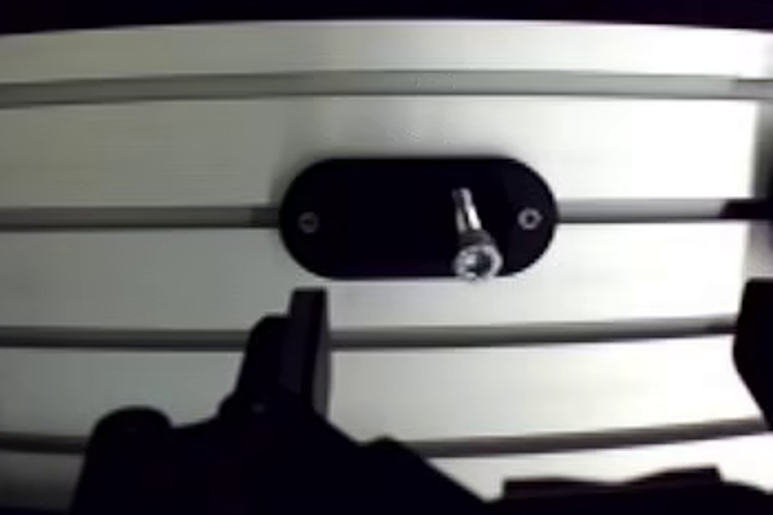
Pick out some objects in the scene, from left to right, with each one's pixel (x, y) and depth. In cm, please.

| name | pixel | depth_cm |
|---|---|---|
| black oval plate | [363, 217] | 31.3 |
| metal bolt | [478, 257] | 27.8 |

